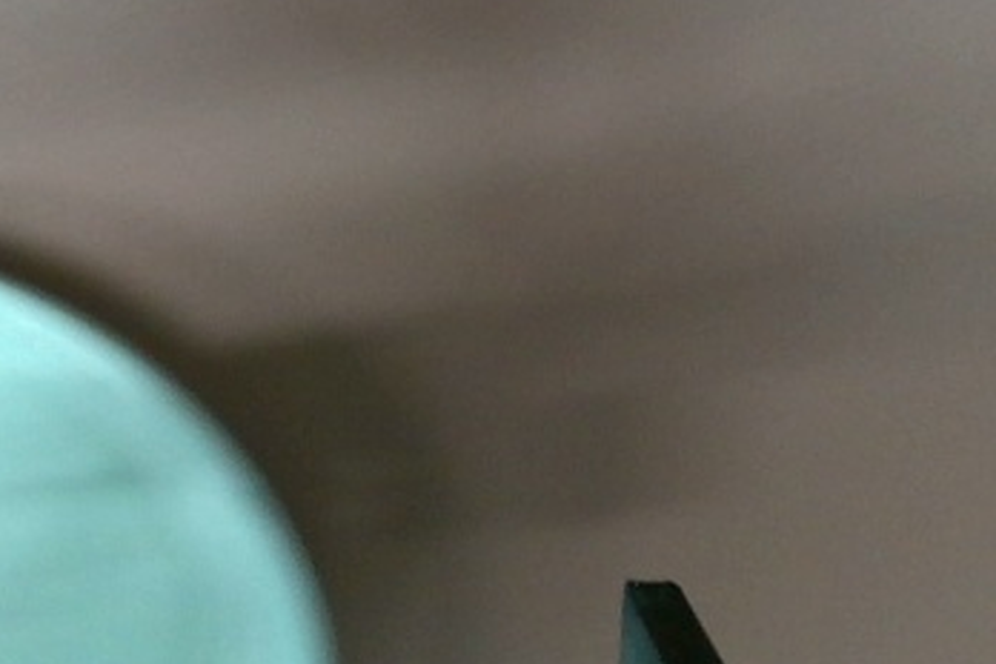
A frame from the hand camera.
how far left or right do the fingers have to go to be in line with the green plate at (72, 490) My estimate is 2.0 in to the left.
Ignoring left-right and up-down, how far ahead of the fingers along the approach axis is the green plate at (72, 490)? Around 2.6 in forward.
